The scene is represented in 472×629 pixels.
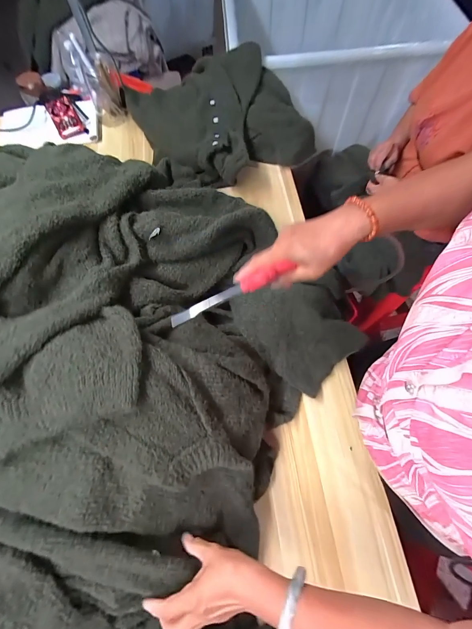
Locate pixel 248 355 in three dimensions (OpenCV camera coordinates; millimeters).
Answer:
(23, 74, 517)

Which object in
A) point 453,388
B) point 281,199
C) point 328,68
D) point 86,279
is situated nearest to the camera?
point 453,388

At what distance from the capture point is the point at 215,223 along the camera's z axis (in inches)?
20.55

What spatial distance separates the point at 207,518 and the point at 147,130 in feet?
3.055

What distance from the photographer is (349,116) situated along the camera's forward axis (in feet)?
3.686

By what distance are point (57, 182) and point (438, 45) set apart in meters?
1.150

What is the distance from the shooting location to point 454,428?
0.233 m

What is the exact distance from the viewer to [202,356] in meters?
0.434

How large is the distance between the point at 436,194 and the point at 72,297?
49.2 centimetres

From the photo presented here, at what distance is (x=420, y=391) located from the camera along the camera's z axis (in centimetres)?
27.5

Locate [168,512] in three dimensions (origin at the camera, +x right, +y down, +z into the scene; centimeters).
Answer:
(-9.4, 27.7, 39.7)

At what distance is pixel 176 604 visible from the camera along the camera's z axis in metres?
0.344

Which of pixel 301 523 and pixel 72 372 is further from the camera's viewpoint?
pixel 301 523

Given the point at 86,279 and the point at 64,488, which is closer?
the point at 64,488

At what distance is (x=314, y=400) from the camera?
1.845 feet

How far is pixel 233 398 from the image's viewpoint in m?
0.446

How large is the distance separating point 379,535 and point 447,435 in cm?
34.6

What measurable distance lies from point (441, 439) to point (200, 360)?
0.294 m

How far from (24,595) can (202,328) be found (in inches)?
15.76

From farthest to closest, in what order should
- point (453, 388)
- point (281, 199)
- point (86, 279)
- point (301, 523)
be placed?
point (281, 199)
point (301, 523)
point (86, 279)
point (453, 388)

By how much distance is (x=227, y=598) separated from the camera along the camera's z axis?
335 millimetres

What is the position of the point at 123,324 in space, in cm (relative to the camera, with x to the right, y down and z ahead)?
(-15.6, 1.6, 39.9)
